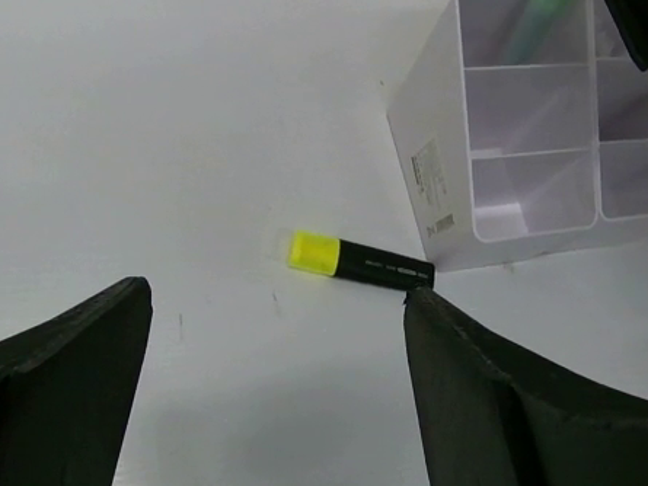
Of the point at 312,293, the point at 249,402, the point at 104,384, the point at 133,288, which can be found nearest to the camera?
the point at 104,384

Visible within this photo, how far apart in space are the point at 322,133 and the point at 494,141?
0.453ft

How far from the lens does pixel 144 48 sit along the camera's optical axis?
429mm

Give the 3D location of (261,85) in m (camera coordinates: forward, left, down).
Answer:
(0.444, 0.049, -0.124)

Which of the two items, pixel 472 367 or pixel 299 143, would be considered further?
pixel 299 143

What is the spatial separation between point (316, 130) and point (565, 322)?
23.8cm

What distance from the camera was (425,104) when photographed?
398mm

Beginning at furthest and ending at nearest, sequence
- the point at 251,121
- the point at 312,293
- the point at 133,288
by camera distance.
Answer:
the point at 251,121
the point at 312,293
the point at 133,288

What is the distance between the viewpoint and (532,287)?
44.1 centimetres

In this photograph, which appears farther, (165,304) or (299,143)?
(299,143)

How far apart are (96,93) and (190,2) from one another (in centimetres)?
11.4

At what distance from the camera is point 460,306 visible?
0.420 meters

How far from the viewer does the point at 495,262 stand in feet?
1.426

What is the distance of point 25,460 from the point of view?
82 millimetres

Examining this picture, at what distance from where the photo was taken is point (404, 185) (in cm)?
44.4

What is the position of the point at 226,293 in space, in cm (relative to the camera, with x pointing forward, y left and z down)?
(38.0, 6.5, 3.3)

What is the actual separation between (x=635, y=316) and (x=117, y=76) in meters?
0.438

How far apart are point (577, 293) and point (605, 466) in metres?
0.431

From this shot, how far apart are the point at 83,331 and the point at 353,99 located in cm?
38.6

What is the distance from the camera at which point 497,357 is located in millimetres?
95

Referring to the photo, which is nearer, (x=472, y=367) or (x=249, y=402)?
(x=472, y=367)

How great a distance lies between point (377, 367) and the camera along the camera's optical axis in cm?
38.9

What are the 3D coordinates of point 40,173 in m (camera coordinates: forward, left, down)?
(0.376, 0.192, -0.047)
